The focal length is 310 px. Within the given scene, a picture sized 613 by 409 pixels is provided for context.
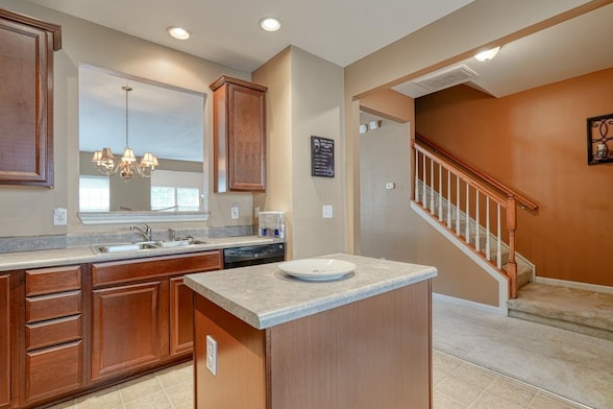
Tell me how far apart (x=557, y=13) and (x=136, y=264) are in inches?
121

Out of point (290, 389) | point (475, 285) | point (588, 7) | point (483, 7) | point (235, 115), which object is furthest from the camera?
point (475, 285)

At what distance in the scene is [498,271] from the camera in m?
3.33

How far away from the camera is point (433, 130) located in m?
5.10

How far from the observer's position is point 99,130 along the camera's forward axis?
153 inches

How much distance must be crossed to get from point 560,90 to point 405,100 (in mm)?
1853

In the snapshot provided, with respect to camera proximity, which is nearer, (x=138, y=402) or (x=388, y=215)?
(x=138, y=402)

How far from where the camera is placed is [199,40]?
2.68m

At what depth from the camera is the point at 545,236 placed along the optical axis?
397 cm

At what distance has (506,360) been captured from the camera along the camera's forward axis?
2.33 m

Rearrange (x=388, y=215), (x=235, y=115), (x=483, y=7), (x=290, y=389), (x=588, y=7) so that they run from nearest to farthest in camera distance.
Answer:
(x=290, y=389) → (x=588, y=7) → (x=483, y=7) → (x=235, y=115) → (x=388, y=215)

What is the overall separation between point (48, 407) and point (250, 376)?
182cm

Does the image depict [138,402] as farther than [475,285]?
No

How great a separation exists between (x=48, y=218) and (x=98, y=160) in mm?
1036

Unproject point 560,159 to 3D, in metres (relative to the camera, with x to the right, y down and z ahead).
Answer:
(3.17, -0.57, 3.82)

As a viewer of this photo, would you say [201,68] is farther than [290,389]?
Yes

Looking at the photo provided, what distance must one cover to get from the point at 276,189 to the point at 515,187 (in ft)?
11.1

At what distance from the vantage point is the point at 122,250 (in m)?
2.27

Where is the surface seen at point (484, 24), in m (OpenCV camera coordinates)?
(1.25, -1.26, 2.15)

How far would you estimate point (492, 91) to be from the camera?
413 centimetres

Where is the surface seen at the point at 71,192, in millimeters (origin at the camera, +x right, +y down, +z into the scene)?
(-1789, -91, 2353)

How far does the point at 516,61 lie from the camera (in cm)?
328

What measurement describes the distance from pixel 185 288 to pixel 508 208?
3266 millimetres
